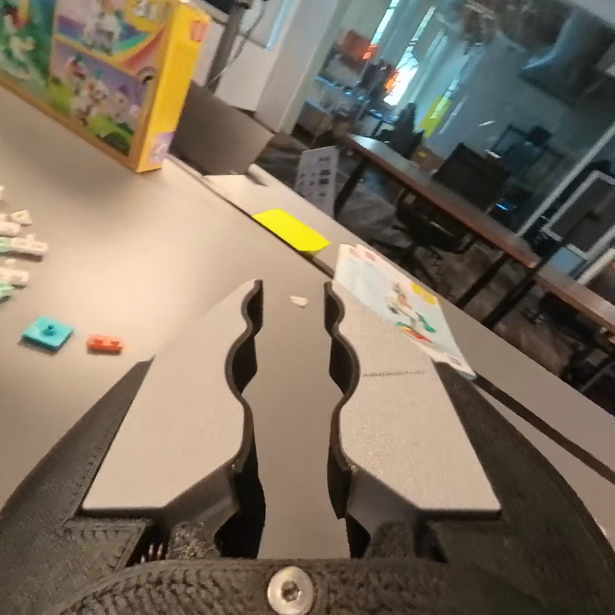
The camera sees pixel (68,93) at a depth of 35.9cm.
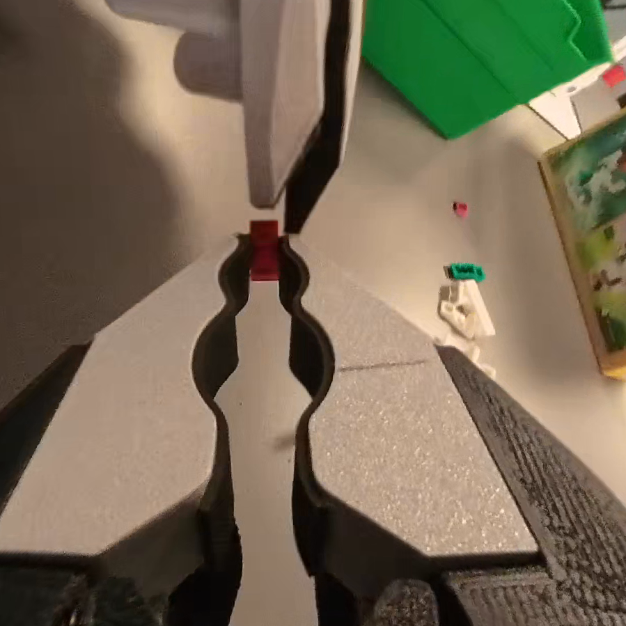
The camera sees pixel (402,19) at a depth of 32.2cm.
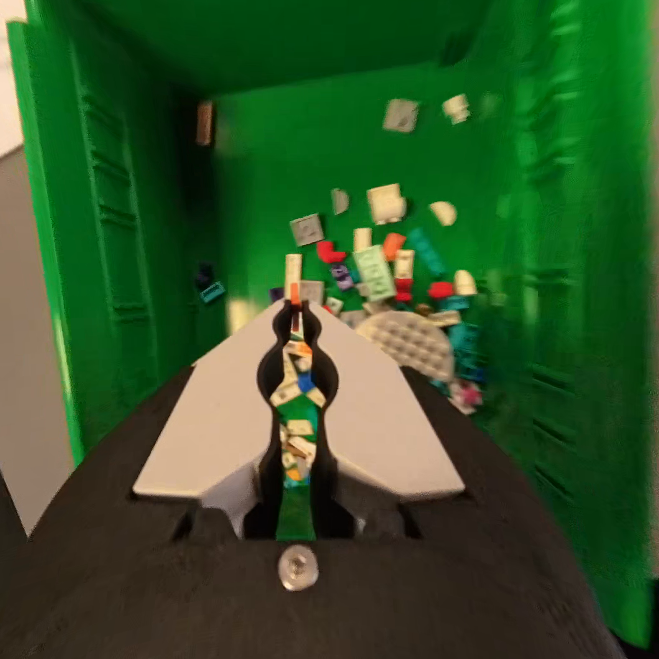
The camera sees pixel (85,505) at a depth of 5.7cm.
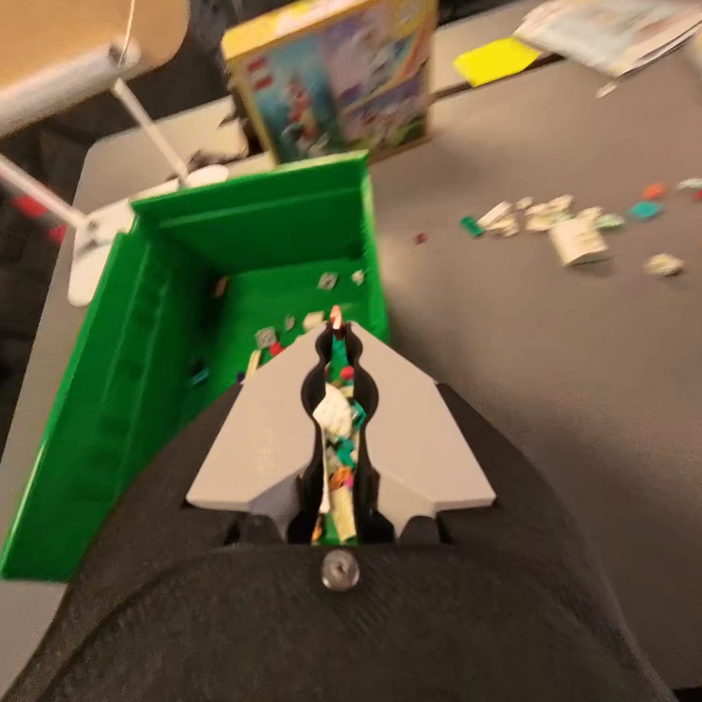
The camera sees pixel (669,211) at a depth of 30.0cm.
